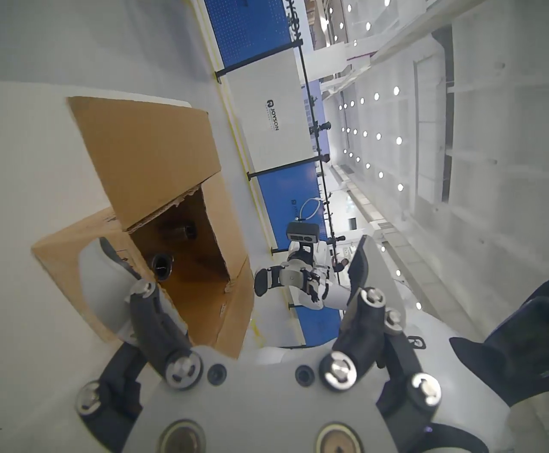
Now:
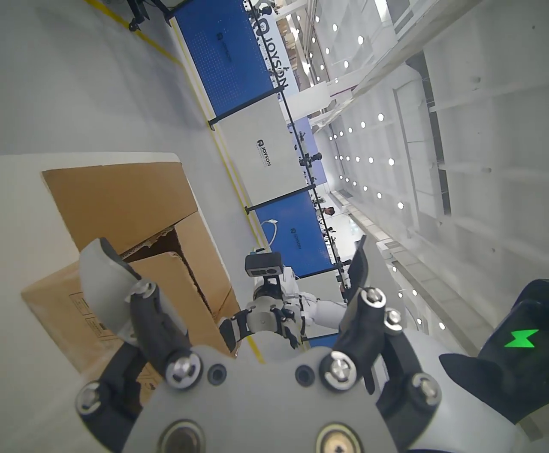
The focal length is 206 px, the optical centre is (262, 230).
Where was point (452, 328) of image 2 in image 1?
[428, 310]
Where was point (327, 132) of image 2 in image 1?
[337, 100]
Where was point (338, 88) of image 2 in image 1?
[356, 51]
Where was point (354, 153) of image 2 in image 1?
[362, 126]
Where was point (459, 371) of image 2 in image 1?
[466, 354]
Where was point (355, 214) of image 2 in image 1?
[353, 191]
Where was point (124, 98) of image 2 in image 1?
[125, 36]
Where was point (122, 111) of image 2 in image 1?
[123, 50]
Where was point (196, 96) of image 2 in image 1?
[202, 42]
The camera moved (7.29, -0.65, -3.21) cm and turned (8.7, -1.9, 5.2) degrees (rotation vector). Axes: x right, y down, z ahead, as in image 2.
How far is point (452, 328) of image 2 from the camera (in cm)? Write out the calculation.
Match in image 1: (428, 310)
Lens distortion: too large to triangulate
Estimated depth ≈ 435.9 cm
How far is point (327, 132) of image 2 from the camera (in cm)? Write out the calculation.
Match in image 1: (337, 100)
Lens distortion: small
With the camera's turn undone = (337, 100) rotated by (-8.7, 1.9, -5.2) degrees = (328, 133)
Parallax in x = 328 - 327 = 1 px, too small to triangulate
Estimated depth ≈ 696.5 cm
